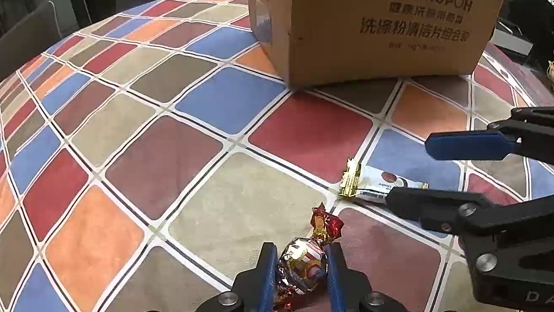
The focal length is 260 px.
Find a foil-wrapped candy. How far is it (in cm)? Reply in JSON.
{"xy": [302, 264], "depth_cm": 11.1}
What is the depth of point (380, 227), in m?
0.141
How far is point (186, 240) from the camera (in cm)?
12.8
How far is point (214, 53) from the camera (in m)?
0.229
